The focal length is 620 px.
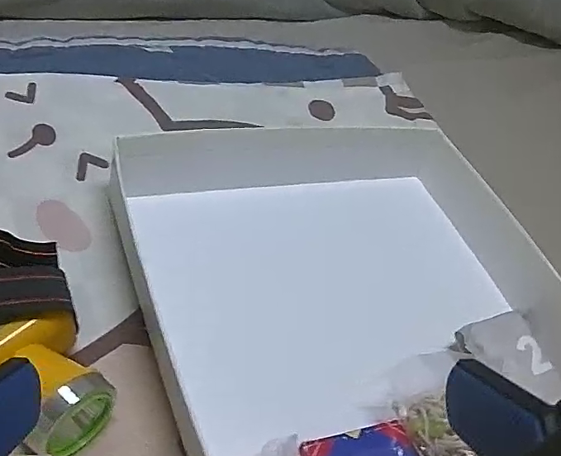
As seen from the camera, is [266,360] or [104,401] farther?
[266,360]

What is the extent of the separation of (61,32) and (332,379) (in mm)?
433

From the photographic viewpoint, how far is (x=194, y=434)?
26.6cm

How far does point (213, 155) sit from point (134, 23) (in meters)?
0.279

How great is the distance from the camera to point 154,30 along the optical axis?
2.037 feet

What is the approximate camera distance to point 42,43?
52.5 cm

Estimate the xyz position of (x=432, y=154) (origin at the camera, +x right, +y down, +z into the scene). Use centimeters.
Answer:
(12.8, -6.1, 51.3)

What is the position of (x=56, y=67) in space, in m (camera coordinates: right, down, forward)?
(-0.182, -0.132, 0.477)

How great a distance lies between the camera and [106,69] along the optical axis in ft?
1.619

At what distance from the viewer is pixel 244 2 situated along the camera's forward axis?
675 millimetres

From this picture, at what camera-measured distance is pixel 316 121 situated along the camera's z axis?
544mm

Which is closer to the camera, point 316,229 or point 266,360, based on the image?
point 266,360

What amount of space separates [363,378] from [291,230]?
0.126 m

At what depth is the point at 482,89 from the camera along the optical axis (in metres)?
0.743

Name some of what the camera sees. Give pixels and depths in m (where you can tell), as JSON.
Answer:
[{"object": "box", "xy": [328, 147], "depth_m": 0.474}, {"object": "headlamp", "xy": [26, 349]}]

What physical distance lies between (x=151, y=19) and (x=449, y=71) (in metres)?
0.371

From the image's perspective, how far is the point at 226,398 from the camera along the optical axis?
1.086ft

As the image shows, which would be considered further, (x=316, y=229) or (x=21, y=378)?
(x=316, y=229)
